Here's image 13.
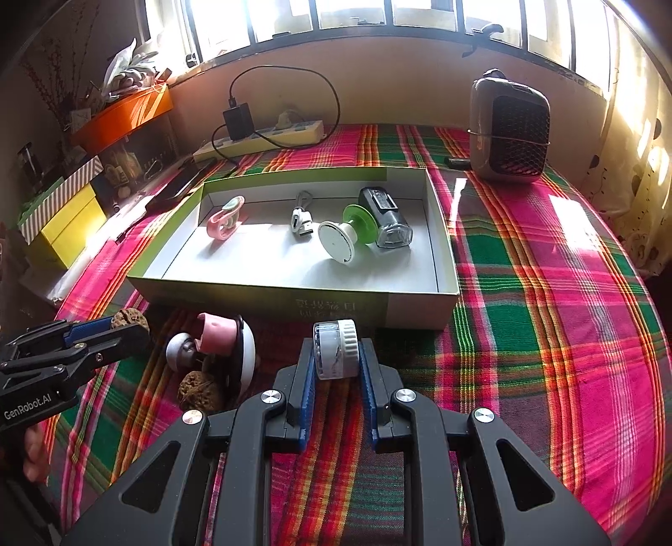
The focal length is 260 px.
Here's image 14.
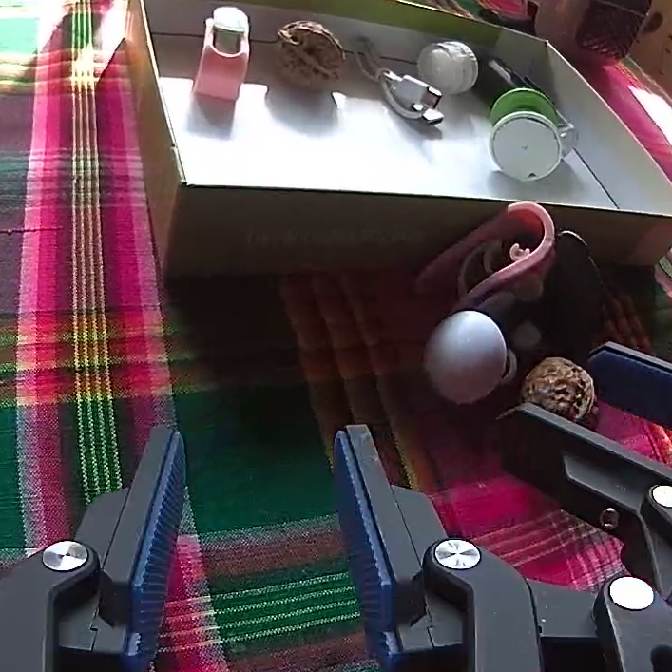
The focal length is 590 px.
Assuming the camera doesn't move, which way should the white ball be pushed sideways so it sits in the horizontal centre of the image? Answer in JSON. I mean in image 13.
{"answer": "right"}
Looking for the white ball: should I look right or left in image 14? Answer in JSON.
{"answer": "right"}
